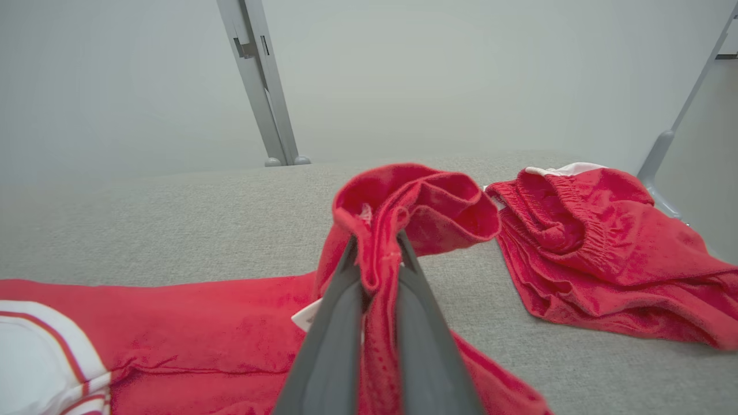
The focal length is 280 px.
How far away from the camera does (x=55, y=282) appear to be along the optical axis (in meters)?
0.25

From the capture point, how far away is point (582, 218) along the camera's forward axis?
0.20 metres

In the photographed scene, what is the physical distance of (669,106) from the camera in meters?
0.65

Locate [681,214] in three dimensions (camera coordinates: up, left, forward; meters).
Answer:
(-0.017, -0.805, 0.701)

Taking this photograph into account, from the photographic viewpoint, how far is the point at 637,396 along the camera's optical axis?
0.16m

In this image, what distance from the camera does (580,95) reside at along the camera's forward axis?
25.09 inches

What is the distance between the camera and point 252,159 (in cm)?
70.6

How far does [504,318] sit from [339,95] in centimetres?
55.9

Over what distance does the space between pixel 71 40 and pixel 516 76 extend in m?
0.92

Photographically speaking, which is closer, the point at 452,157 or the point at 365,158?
the point at 452,157

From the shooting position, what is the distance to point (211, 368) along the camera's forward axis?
0.17 m

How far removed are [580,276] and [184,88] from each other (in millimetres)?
741

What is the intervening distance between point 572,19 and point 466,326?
66.7cm

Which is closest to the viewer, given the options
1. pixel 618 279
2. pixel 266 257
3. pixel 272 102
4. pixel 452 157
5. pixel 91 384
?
pixel 91 384

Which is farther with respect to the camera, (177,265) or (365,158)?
(365,158)

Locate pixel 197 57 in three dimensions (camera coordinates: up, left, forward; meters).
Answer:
(0.304, 0.347, 0.566)

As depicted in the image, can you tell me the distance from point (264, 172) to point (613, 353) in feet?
1.33

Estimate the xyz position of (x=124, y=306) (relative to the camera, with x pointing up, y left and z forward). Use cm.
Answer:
(-7.0, 17.3, 19.6)

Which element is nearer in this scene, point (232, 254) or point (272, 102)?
point (232, 254)

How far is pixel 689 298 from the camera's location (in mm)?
172

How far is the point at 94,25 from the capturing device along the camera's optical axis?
0.52 m

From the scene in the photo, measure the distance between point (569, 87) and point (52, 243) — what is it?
912mm

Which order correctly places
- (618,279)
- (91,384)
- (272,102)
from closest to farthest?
(91,384)
(618,279)
(272,102)
